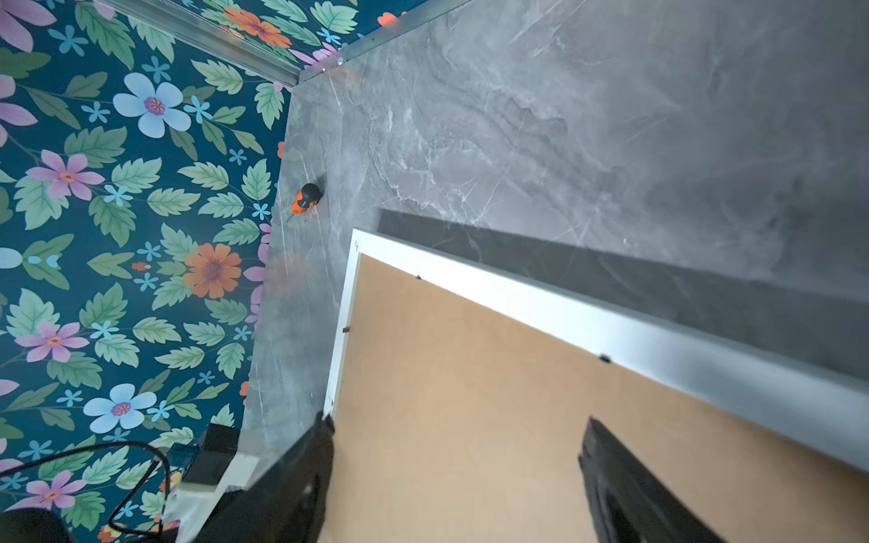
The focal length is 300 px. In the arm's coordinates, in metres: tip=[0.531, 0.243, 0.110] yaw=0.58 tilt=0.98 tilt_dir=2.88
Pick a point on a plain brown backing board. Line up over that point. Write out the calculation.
Plain brown backing board: pixel (446, 367)
Going straight down, the gripper lands at: (560, 398)
Error right in the picture ≈ -0.076 m
Error up in the picture ≈ 0.008 m
Picture right, in the arm's axes = (cos(yaw), sin(yaw)) = (cos(0.58), sin(0.58)) = (0.836, 0.548)
Picture up, in the arm's axes = (-sin(yaw), cos(yaw)) = (-0.548, 0.836)
Move = error right × picture right + error up × picture up = -0.076 × (0.836, 0.548) + 0.008 × (-0.548, 0.836) = (-0.068, -0.035) m
Target = tip + move = (0.531, 0.243) + (-0.068, -0.035) = (0.463, 0.208) m
Distance to move = √((-0.068)² + (-0.035)²) = 0.076 m
Already lined up (within 0.02 m)? 0.076 ≥ 0.02, so no
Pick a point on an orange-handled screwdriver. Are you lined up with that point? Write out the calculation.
Orange-handled screwdriver: pixel (306, 197)
Going straight down, the gripper lands at: (560, 398)
Error right in the picture ≈ -0.330 m
Error up in the picture ≈ 0.193 m
Picture right, in the arm's axes = (cos(yaw), sin(yaw)) = (cos(0.58), sin(0.58)) = (0.836, 0.548)
Picture up, in the arm's axes = (-sin(yaw), cos(yaw)) = (-0.548, 0.836)
Move = error right × picture right + error up × picture up = -0.330 × (0.836, 0.548) + 0.193 × (-0.548, 0.836) = (-0.382, -0.019) m
Target = tip + move = (0.531, 0.243) + (-0.382, -0.019) = (0.149, 0.224) m
Distance to move = √((-0.382)² + (-0.019)²) = 0.382 m
Lined up (within 0.02 m)? 0.382 ≥ 0.02, so no
